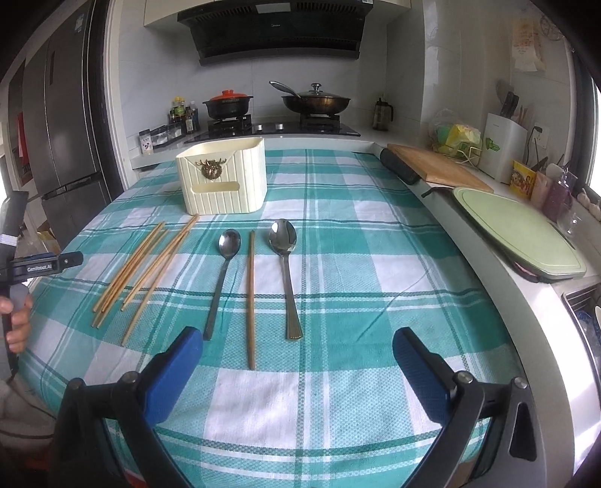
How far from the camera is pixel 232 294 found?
0.273 meters

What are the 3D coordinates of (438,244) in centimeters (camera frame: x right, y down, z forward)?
(24.7, -2.7, 34.9)

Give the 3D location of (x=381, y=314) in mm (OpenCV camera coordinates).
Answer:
(97, 62, 247)

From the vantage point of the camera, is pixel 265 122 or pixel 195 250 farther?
pixel 265 122

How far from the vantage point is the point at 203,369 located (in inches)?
7.63

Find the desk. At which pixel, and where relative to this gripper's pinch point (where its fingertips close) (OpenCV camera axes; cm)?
(376,263), offset (11.2, -3.1, 18.6)

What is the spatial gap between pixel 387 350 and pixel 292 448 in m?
0.133

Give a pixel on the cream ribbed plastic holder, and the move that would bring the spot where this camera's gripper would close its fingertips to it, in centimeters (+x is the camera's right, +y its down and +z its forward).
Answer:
(224, 180), offset (-13.1, -17.8, 25.4)

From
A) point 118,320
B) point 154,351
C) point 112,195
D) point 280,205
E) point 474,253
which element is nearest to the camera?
point 154,351

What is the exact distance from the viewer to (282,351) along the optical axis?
21.4 cm

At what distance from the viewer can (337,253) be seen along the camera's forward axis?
331 mm

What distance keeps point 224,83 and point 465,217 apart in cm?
140.5

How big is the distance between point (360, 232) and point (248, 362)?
0.893 ft

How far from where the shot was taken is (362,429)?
0.489ft

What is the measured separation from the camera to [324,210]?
43.4 cm

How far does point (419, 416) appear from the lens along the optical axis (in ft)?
0.491

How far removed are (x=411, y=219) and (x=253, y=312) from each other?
1.143 ft

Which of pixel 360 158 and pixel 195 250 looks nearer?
pixel 195 250

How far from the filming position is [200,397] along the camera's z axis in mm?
170
